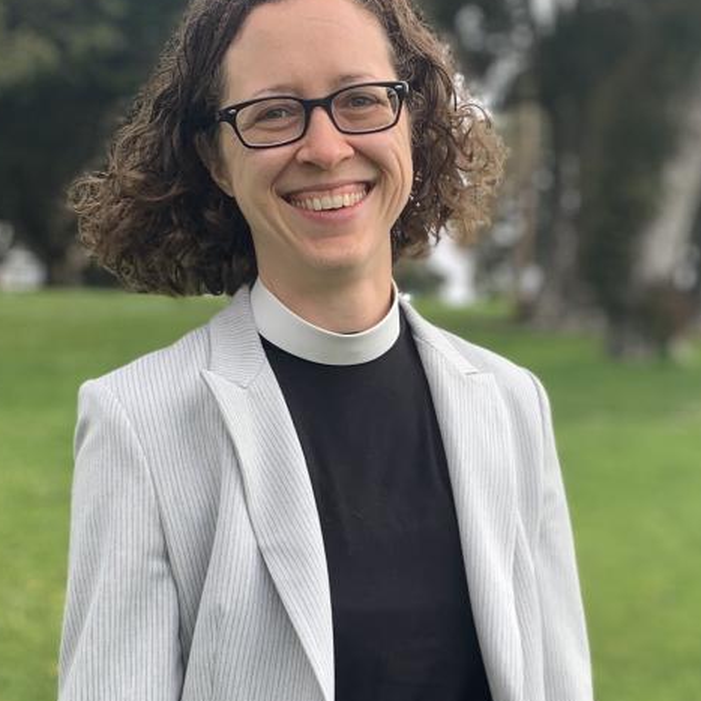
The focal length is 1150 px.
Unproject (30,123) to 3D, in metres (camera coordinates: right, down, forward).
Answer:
(-7.94, -5.62, 28.12)

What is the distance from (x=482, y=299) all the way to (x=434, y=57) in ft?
120

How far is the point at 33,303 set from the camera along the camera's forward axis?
73.2 feet

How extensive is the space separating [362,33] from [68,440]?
8.20m

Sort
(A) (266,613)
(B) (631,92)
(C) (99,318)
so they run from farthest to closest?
(C) (99,318)
(B) (631,92)
(A) (266,613)

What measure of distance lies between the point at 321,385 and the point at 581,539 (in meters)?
5.65

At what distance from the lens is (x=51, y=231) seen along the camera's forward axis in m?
32.8

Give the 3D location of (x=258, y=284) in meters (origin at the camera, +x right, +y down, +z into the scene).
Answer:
(-0.13, -0.09, 1.63)

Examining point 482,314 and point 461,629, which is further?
point 482,314

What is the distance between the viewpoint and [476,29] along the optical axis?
64.3ft

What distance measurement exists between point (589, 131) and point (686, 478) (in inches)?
342

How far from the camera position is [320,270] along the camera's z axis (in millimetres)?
1538

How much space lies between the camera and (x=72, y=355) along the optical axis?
580 inches

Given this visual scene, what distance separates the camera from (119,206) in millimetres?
1781

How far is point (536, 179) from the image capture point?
31.2 metres

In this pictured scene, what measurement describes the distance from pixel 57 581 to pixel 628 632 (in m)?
2.80

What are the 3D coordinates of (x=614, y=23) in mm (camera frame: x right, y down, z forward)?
(4083, -5060, 17737)

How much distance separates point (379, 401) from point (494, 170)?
623 mm

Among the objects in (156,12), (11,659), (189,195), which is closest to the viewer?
(189,195)

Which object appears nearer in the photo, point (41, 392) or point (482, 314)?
point (41, 392)

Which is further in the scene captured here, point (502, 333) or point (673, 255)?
point (502, 333)

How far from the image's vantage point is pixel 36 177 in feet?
98.6

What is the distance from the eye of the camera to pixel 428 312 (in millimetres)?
25427
